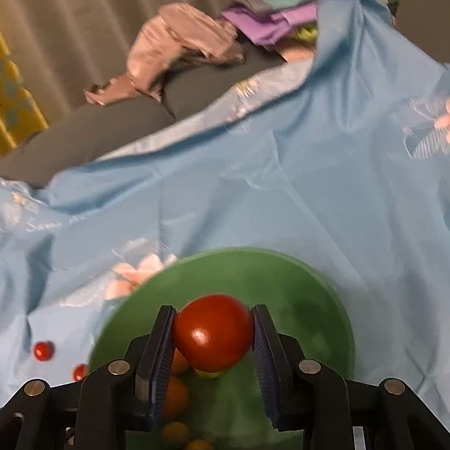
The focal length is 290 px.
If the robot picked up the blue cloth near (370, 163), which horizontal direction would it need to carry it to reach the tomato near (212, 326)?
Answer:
Left
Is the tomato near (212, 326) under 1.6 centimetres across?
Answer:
No
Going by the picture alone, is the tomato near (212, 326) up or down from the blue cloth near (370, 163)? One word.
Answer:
Down
